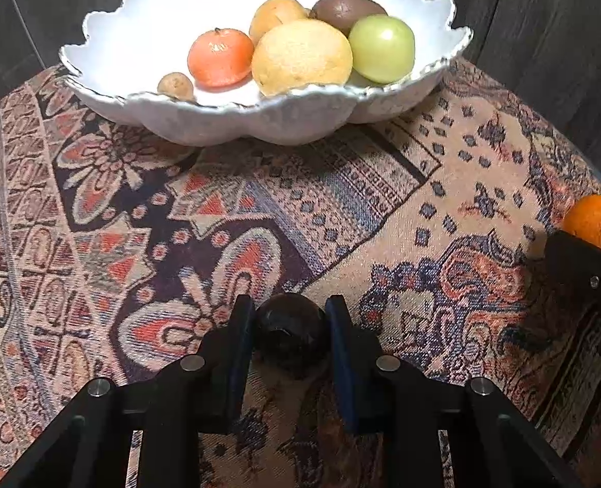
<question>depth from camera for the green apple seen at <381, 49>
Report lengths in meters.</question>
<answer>0.160 m.</answer>
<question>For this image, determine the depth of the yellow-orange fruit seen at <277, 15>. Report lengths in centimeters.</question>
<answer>18.5 cm.</answer>
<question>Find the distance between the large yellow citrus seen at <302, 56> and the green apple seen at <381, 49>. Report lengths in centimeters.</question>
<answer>5.4 cm.</answer>
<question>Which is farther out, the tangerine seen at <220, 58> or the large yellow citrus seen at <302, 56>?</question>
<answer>The tangerine.</answer>
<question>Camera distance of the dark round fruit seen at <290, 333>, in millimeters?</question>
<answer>102 mm.</answer>
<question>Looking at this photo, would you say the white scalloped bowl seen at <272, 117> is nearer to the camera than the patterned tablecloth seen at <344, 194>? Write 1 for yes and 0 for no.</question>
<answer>1</answer>
